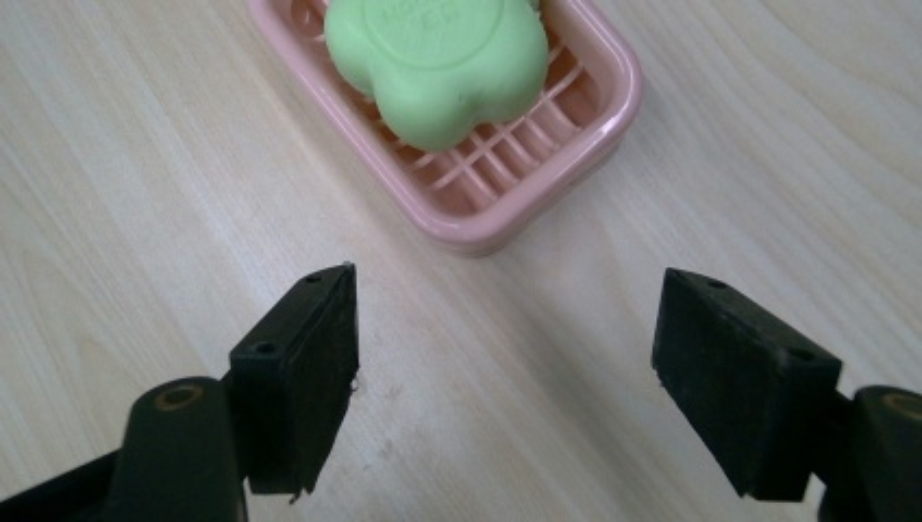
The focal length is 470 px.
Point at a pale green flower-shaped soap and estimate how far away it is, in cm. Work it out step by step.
Pixel: (440, 57)
Edges: (342, 75), (544, 75)
Span in pixels = 544 - 342 = 202 px
Real span ≈ 5.9 cm
Depth = focal length · real span / span in pixels = 470 · 5.9 / 202 = 13.7 cm
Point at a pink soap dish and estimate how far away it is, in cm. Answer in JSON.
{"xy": [472, 190], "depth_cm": 16.2}
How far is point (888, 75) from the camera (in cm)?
16.3
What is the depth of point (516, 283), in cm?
17.2
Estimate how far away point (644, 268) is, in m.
0.17
